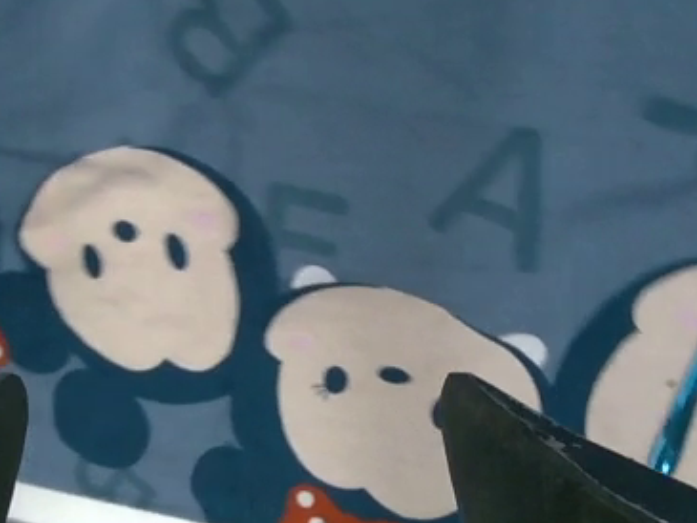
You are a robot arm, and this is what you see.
Which is at less depth: pixel (117,338) or pixel (314,69)? Tell me briefly. Going with pixel (314,69).
What's the distance to pixel (608,37) from the camera position? Tell me briefly. Estimated at 301 mm.
What is the depth value of pixel (184,273)? Answer in a sentence. It's 391 mm away.
How much more distant from the viewpoint is pixel (178,407) than pixel (690,418)? Tell me briefly. 85 mm, approximately.
In this photo, does pixel (100,100) lie less than 200 mm from the point the shot was taken from? nope
